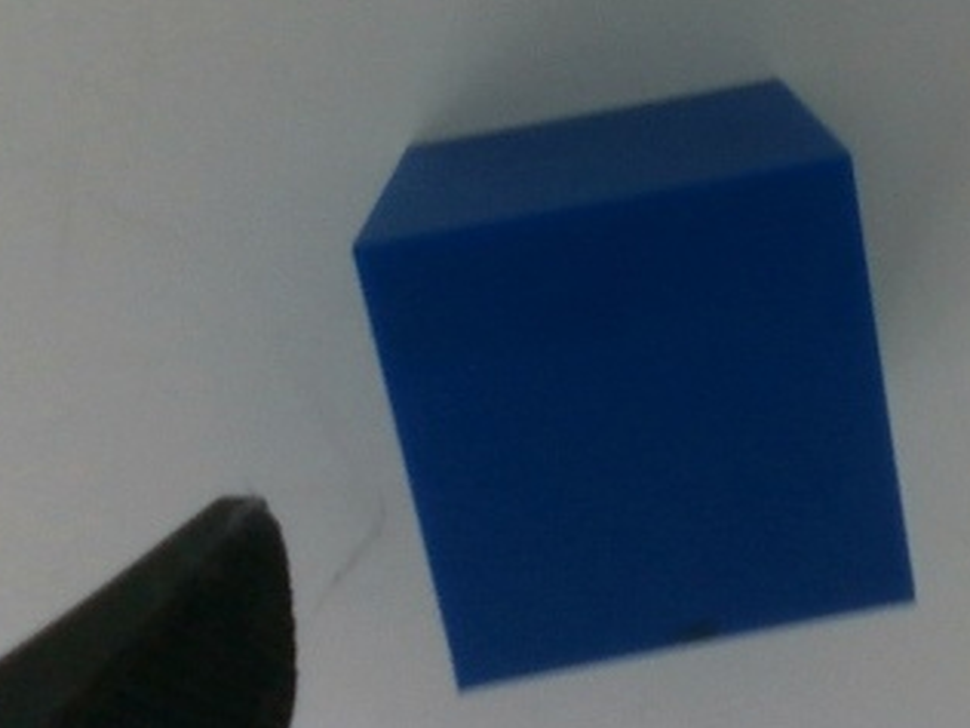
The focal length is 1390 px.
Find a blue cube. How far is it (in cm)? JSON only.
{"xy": [612, 259], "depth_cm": 13.9}
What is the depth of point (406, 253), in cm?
13.8
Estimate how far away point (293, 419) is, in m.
0.194
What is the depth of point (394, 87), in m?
0.183
